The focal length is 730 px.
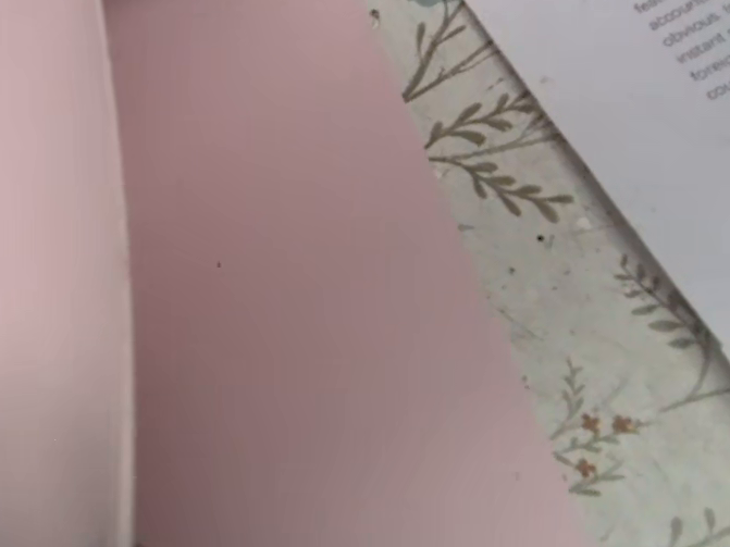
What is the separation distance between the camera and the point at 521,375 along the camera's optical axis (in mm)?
213

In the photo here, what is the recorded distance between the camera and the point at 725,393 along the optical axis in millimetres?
209

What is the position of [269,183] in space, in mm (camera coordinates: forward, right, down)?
(229, -30, -26)

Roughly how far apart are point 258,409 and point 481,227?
77 millimetres

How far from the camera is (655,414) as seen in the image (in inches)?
8.22

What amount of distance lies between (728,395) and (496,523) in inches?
2.28

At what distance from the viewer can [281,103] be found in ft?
0.77

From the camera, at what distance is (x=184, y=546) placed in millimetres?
213

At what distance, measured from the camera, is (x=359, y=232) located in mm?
224

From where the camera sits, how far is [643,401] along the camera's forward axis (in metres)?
0.21

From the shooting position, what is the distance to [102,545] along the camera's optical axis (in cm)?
8.9

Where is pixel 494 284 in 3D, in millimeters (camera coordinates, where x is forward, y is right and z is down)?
(217, 30, 1)

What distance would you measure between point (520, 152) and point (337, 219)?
1.99 inches

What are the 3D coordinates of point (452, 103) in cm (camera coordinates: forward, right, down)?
(22.7, 2.2, -4.6)

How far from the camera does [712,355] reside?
21.0 cm
